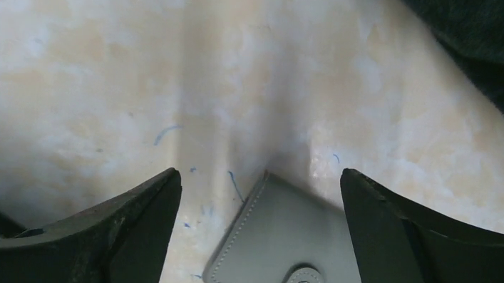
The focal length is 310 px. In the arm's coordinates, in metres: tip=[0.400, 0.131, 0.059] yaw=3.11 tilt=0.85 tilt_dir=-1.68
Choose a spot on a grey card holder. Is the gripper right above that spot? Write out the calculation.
Grey card holder: pixel (284, 260)
Going straight down, the gripper lands at: (257, 163)
Offset right in the image ~ 0.015 m
Offset up in the image ~ -0.055 m
Image right, in the arm's axes = (cos(yaw), sin(yaw)) = (cos(3.11), sin(3.11)) = (-1.000, 0.032)
Image up, in the arm's axes = (-sin(yaw), cos(yaw)) = (-0.032, -1.000)
Move = offset right * image right + offset up * image up = 0.015 * (-1.000, 0.032) + (-0.055) * (-0.032, -1.000) = (-0.013, 0.055) m
Goal = tip + move = (0.400, 0.131) + (-0.013, 0.055) = (0.387, 0.186) m
Length of the move = sqrt((-0.013)**2 + 0.055**2) = 0.057 m
Lined up (within 0.02 m)? 0.057 >= 0.02, so no
